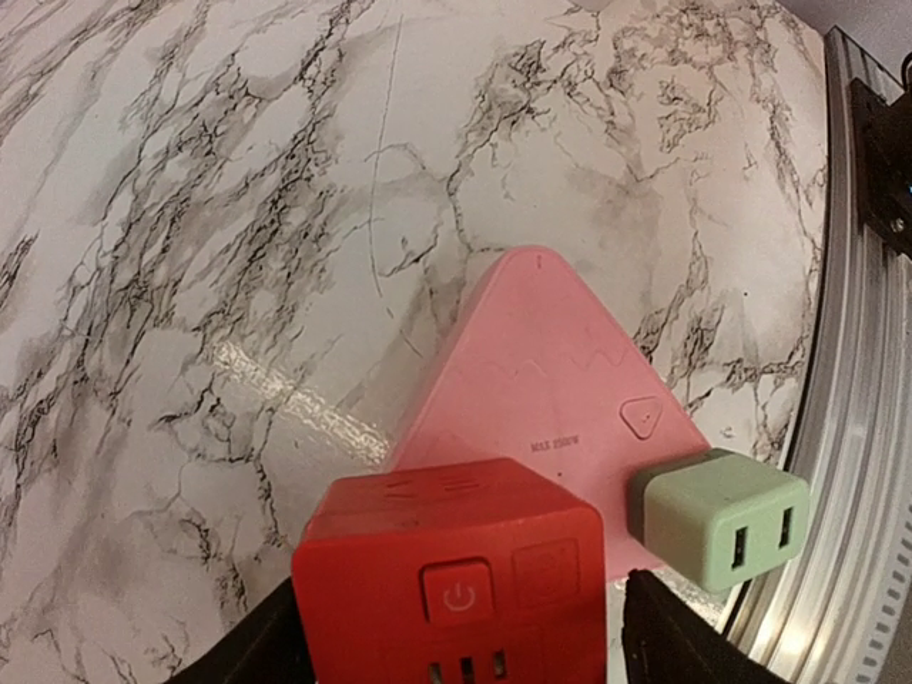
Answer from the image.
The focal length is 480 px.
Moving a pointer rightward across the image, is the red plug reached after the light green USB plug cube at [723, 516]? -> no
Does `assert z(the pink power strip) >= z(the red plug)` pass, with z the distance along the camera's optical axis? -> yes
If the lens is focused on the red plug, should I tell the photographer to turn the focus nearer or farther to sharpen the pink power strip? -> farther
On which side of the light green USB plug cube at [723, 516], right or left as the camera sees it, should a brace go so it doesn't tip when the gripper pulls it sideways? -> left
If the picture were mirrored top-to-bottom, would the pink power strip then sit nearer the top edge than the red plug? -> no
If you index the photo as a matrix with rows counted from the top, does the pink power strip sit in an earlier row than the red plug? -> yes
